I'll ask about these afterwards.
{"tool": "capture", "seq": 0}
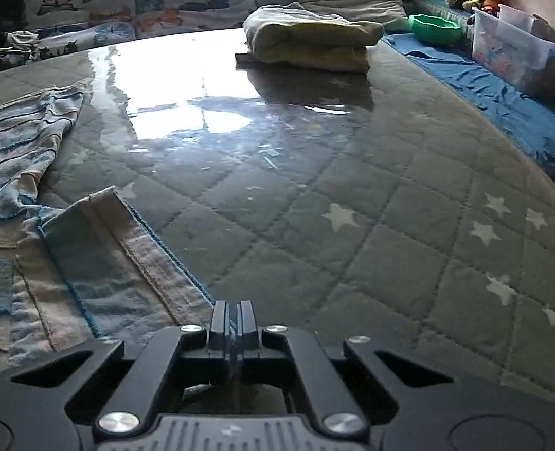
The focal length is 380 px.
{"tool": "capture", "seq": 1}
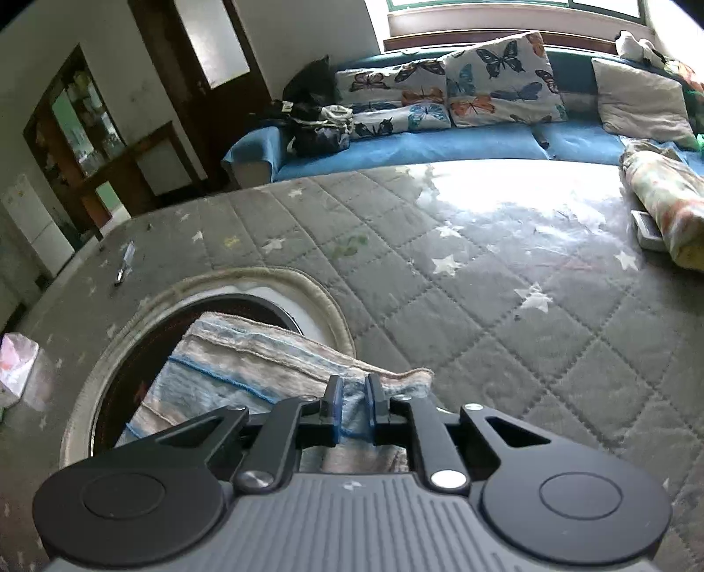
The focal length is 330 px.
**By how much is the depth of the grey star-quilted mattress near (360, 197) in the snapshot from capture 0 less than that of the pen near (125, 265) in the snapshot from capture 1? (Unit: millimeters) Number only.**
187

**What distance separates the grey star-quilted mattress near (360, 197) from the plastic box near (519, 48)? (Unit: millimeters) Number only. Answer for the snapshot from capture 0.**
1490

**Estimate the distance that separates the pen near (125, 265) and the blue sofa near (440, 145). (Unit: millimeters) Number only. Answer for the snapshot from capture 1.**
1174

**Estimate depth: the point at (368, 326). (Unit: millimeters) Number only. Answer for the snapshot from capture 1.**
225

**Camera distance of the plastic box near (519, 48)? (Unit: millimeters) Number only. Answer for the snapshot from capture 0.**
1192

